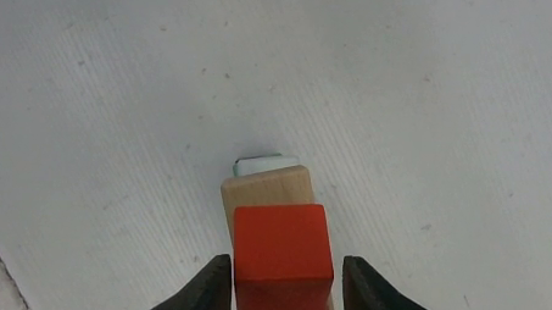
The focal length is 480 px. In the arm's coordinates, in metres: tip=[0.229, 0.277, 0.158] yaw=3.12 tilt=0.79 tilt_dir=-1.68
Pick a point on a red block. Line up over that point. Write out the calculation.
Red block: pixel (283, 242)
Where the gripper would land: (290, 255)
Offset right in the picture ≈ -0.003 m
Offset up in the picture ≈ 0.007 m
Picture right, in the arm's axes = (cos(yaw), sin(yaw)) = (cos(3.12), sin(3.12)) = (-1.000, 0.022)
Picture up, in the arm's axes = (-sin(yaw), cos(yaw)) = (-0.022, -1.000)
Move = offset right × picture right + offset up × picture up = -0.003 × (-1.000, 0.022) + 0.007 × (-0.022, -1.000) = (0.003, -0.007) m
Target = tip + move = (0.229, 0.277) + (0.003, -0.007) = (0.232, 0.270) m
Distance to move = √(0.003² + (-0.007)²) = 0.008 m
Lined up before moving (within 0.02 m)? 0.008 < 0.02, so yes
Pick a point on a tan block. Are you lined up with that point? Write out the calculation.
Tan block: pixel (265, 189)
Where the gripper would land: (290, 255)
Offset right in the picture ≈ -0.007 m
Offset up in the picture ≈ 0.021 m
Picture right, in the arm's axes = (cos(yaw), sin(yaw)) = (cos(3.12), sin(3.12)) = (-1.000, 0.022)
Picture up, in the arm's axes = (-sin(yaw), cos(yaw)) = (-0.022, -1.000)
Move = offset right × picture right + offset up × picture up = -0.007 × (-1.000, 0.022) + 0.021 × (-0.022, -1.000) = (0.007, -0.021) m
Target = tip + move = (0.229, 0.277) + (0.007, -0.021) = (0.236, 0.256) m
Distance to move = √(0.007² + (-0.021)²) = 0.022 m
Lined up (within 0.02 m)? 0.022 ≥ 0.02, so no
